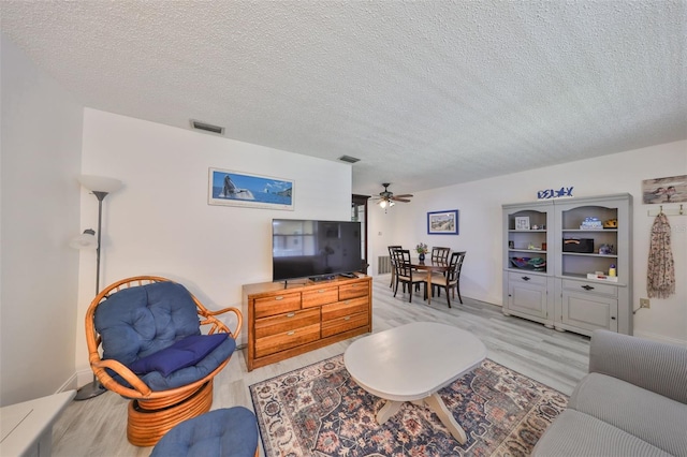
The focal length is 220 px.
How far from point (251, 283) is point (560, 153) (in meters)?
4.31

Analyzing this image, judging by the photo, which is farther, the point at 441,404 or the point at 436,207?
the point at 436,207

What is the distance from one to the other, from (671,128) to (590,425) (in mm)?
3096

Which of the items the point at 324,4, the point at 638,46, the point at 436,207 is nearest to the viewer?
the point at 324,4

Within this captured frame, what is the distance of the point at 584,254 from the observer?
300 cm

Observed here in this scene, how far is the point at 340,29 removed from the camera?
3.88 feet

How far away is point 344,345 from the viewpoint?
2633 millimetres

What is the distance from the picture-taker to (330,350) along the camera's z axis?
2541mm

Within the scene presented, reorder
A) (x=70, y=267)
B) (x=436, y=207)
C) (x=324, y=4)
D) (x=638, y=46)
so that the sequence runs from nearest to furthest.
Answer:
1. (x=324, y=4)
2. (x=638, y=46)
3. (x=70, y=267)
4. (x=436, y=207)

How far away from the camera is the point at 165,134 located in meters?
2.24

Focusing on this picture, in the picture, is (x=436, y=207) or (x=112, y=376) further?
(x=436, y=207)

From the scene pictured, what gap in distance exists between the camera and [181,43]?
1.27 meters

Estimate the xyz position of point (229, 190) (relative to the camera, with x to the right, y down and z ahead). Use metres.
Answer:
(-1.30, -0.43, 2.54)

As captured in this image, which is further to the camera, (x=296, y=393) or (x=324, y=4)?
(x=296, y=393)

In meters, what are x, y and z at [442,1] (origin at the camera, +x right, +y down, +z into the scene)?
(0.46, -1.06, 1.04)

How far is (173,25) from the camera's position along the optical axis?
1156mm

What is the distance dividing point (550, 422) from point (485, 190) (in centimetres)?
372

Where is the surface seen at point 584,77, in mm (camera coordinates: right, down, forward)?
(1651, -1033, 1536)

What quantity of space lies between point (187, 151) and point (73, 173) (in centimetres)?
85

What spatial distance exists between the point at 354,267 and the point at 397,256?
1776mm

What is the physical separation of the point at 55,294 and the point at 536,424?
3554 mm

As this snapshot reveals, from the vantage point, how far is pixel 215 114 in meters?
2.02

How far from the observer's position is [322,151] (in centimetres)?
293
